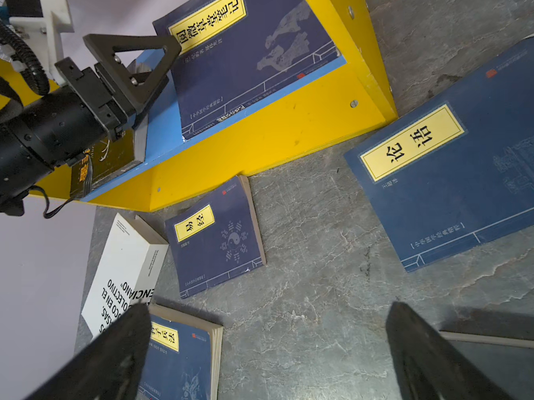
Question: Starting above the dark blue book @ (508, 152), does the gripper need to move right in the image to reach the navy book @ (248, 31)?
(a) no
(b) yes
Answer: (a) no

Question: If the small yellow label @ (436, 129) were pushed sideways until it fit snugly against the navy book @ (248, 31), which way would it travel in the photo, right or left?
(a) right
(b) left
Answer: (b) left

Question: If the gripper must move toward the dark blue book @ (508, 152), should it shift left or right in the camera image?
(a) right
(b) left
Answer: (a) right

